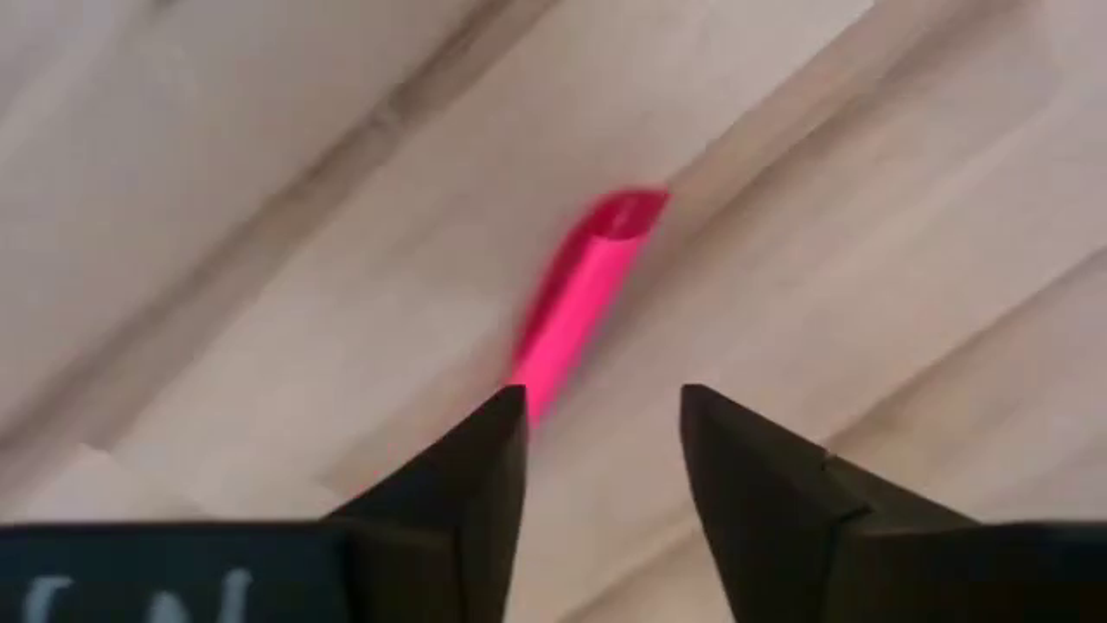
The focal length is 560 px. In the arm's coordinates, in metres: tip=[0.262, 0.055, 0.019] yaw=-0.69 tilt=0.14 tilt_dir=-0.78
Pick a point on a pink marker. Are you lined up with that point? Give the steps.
Pink marker: pixel (606, 241)
Where the gripper would land: (582, 349)
Error right in the image ≈ 0.005 m
Error up in the image ≈ 0.027 m
Image right, in the arm's axes = (cos(yaw), sin(yaw)) = (cos(-0.69), sin(-0.69)) = (0.771, -0.637)
Image up, in the arm's axes = (-sin(yaw), cos(yaw)) = (0.637, 0.771)
Move = error right · image right + error up · image up = 0.005 · (0.771, -0.637) + 0.027 · (0.637, 0.771) = (0.021, 0.018) m
Target = tip + move = (0.262, 0.055) + (0.021, 0.018) = (0.283, 0.073) m
Length of the move = √(0.021² + 0.018²) = 0.028 m
Lined up (within 0.02 m)? 0.028 ≥ 0.02, so no
